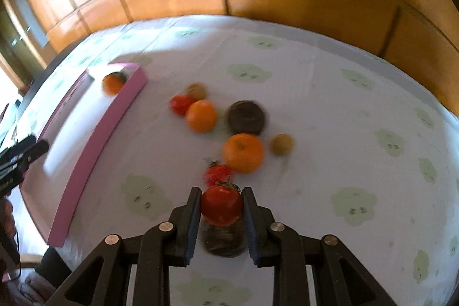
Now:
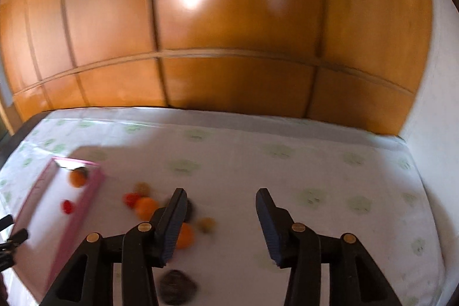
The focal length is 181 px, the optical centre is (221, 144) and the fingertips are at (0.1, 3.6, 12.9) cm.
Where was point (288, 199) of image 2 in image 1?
[368, 135]
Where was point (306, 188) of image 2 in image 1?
[386, 130]
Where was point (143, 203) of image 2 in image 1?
[198, 107]
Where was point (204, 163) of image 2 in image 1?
[275, 71]
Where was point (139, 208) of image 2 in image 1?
[192, 114]
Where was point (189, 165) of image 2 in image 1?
[257, 71]
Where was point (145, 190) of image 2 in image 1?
[200, 92]
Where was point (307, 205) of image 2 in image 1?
[386, 149]
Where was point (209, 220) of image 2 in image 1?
[287, 137]
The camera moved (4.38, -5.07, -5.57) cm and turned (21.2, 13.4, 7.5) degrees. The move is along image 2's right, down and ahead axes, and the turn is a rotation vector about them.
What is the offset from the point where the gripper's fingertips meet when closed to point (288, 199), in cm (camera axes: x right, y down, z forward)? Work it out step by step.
Same point in image 1: (368, 135)
Lens distortion: too large to triangulate
Depth by eye ≈ 27.5 cm
Right of the camera ≈ 11.1 cm
Down from the camera ≈ 9.2 cm
Offset = (right, down, depth) − fingertips = (11.1, 9.2, 27.5) − (0.1, 3.6, 12.9) = (11.0, 5.6, 14.6) cm
Between the fingers? no
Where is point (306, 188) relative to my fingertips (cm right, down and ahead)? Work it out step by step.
Same point in image 1: (386, 130)
Lens distortion: too large to triangulate
Depth by eye ≈ 28.8 cm
Right of the camera ≈ 15.1 cm
Down from the camera ≈ 7.9 cm
Offset = (right, down, depth) − fingertips = (15.1, 7.9, 28.8) − (0.1, 3.6, 12.9) = (15.0, 4.3, 15.9) cm
Between the fingers? no
